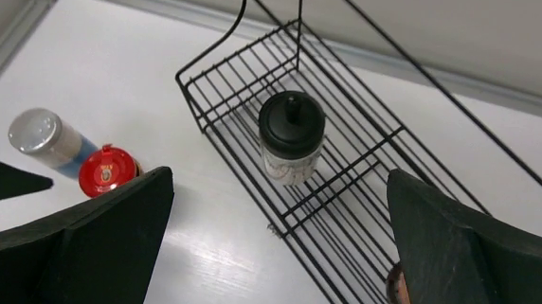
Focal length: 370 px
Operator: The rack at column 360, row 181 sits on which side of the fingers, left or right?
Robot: Right.
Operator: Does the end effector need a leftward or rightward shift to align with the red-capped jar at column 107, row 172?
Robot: Left.
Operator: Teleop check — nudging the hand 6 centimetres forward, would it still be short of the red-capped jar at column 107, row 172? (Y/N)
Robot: Y.
